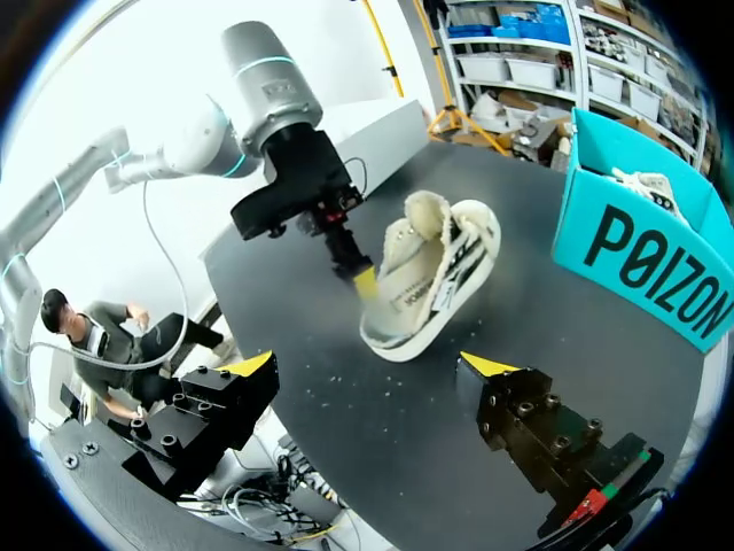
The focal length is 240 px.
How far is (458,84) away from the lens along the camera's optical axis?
1672 millimetres

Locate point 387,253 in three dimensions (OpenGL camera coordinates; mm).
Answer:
(21, 24, -281)

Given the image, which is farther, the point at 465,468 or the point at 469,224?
the point at 469,224

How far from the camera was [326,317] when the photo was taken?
0.35 metres

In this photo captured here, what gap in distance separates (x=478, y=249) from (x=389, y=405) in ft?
0.70

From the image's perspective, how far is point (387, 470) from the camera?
0.657 feet

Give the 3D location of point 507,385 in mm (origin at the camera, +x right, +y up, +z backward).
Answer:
(50, -40, -70)

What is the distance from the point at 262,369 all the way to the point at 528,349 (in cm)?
27.3

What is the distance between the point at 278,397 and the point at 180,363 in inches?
73.02

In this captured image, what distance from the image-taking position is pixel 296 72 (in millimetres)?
181

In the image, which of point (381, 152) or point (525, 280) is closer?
point (525, 280)

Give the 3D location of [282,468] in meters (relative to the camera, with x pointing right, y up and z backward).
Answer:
(-0.362, -0.823, -0.726)

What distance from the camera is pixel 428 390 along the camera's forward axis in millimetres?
245

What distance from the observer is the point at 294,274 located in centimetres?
43.7

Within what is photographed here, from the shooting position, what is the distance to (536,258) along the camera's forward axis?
11.45 inches

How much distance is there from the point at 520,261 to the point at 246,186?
5.182 feet

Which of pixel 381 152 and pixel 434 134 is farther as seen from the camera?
pixel 434 134

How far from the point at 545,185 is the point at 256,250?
2.158 feet

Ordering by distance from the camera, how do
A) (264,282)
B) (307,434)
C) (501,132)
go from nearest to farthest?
(307,434), (264,282), (501,132)

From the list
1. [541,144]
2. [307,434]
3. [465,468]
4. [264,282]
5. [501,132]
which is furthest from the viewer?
[501,132]

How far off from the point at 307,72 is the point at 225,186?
0.99 metres

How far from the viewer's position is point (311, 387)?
0.958 ft

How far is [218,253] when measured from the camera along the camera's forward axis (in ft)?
2.05
